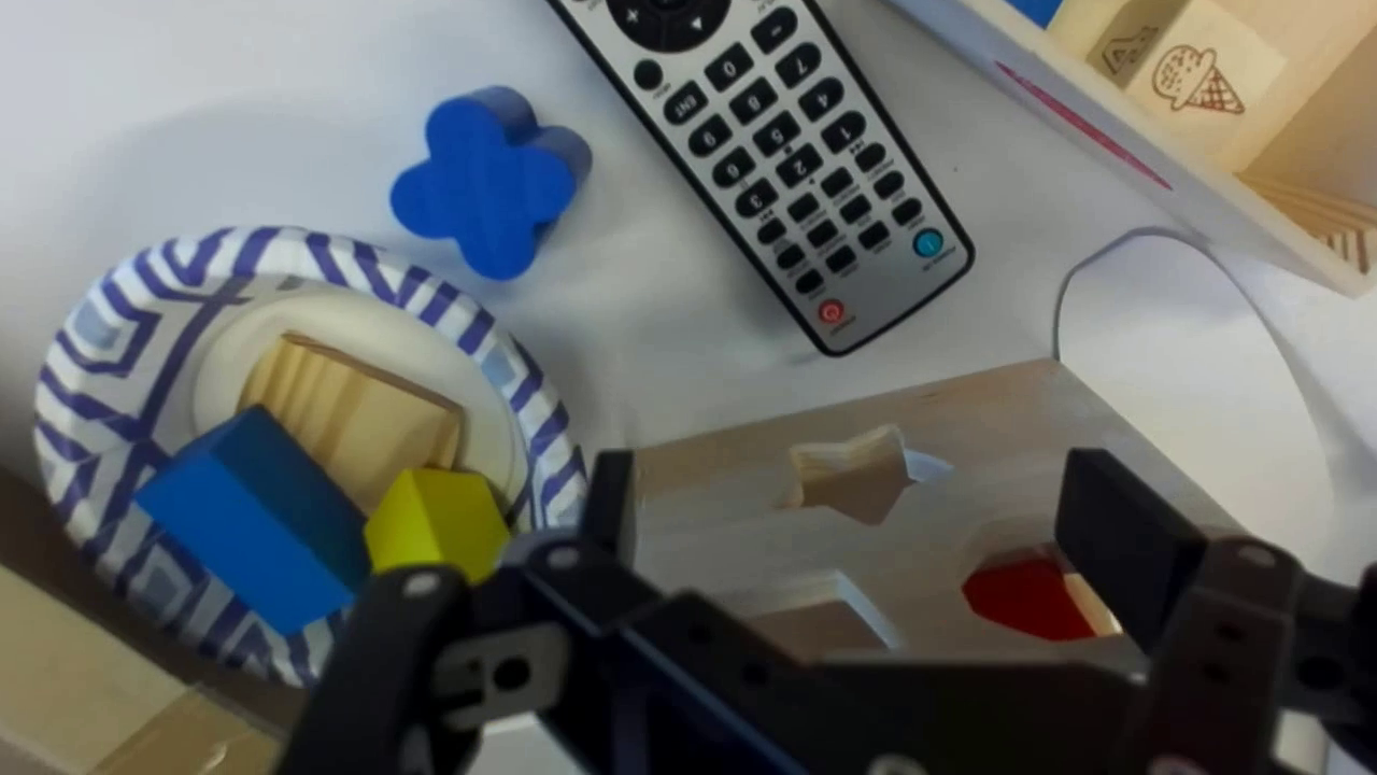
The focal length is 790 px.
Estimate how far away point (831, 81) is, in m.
0.189
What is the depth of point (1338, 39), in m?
0.205
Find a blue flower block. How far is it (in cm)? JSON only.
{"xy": [485, 183], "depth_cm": 17.8}
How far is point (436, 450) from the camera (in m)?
0.240
